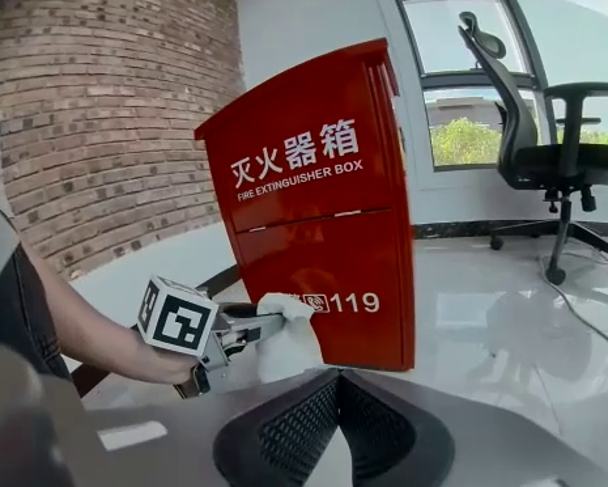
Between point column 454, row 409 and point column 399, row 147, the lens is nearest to point column 454, row 409.
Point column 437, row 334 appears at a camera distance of 0.363 m.
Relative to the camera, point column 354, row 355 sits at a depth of 0.333 m.
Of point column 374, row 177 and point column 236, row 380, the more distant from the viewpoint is point column 236, row 380.
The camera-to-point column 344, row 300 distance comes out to 0.309 m.
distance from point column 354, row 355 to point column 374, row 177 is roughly 0.315 m
